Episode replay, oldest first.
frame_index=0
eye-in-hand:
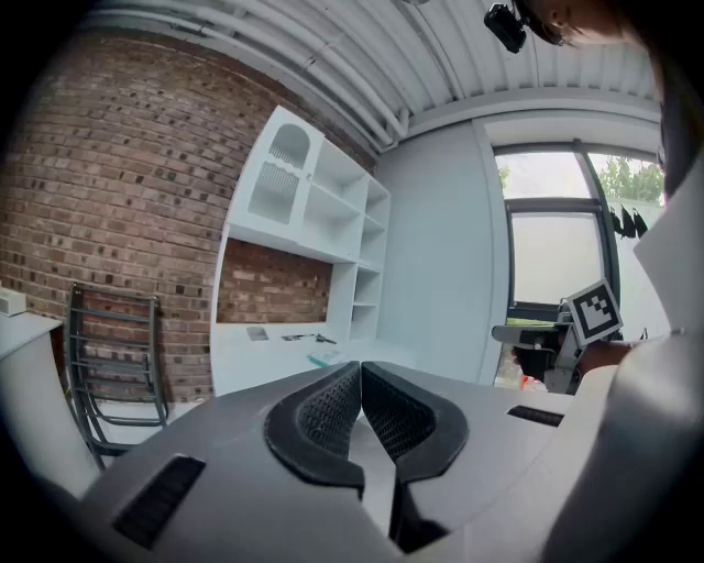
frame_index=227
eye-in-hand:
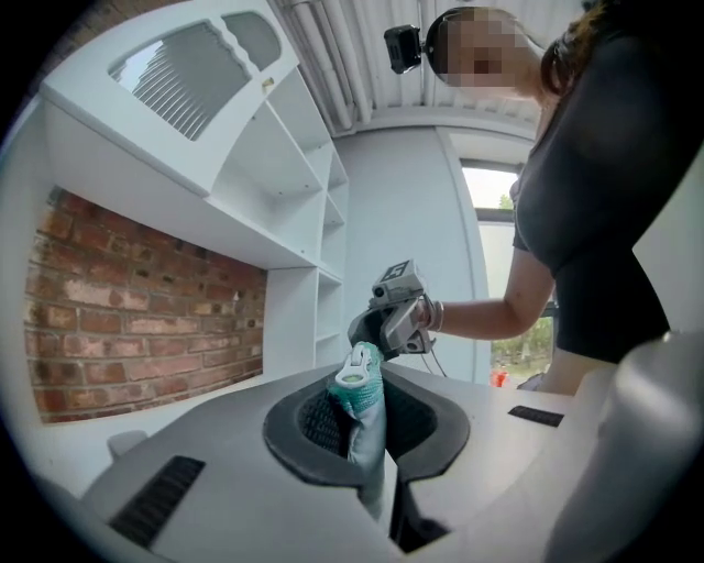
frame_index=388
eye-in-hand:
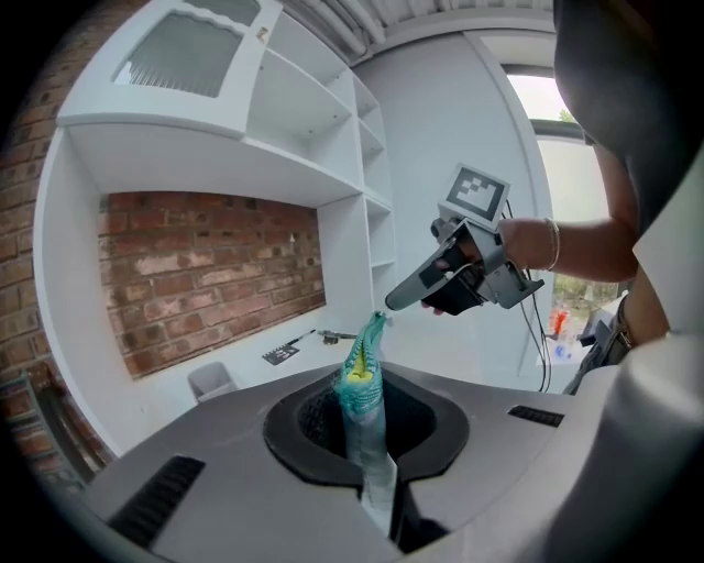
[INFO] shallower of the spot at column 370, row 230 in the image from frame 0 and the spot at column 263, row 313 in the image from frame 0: The spot at column 263, row 313 in the image from frame 0
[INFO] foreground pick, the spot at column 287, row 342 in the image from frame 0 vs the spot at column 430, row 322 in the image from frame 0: The spot at column 287, row 342 in the image from frame 0
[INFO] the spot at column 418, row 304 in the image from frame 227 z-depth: 9.5 inches
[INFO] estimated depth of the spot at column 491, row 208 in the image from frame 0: 35.8 inches
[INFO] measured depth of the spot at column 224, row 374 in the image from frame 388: 11.1 inches
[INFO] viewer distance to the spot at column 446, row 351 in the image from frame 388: 17.6 inches
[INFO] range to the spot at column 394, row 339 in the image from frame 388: 21.7 inches
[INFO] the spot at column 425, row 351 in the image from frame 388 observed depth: 18.2 inches
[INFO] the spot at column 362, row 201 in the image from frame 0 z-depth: 41.4 inches
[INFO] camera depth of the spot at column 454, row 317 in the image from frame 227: 11.1 inches
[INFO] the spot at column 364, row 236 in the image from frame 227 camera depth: 39.7 inches
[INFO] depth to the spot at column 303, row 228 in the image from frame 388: 28.1 inches
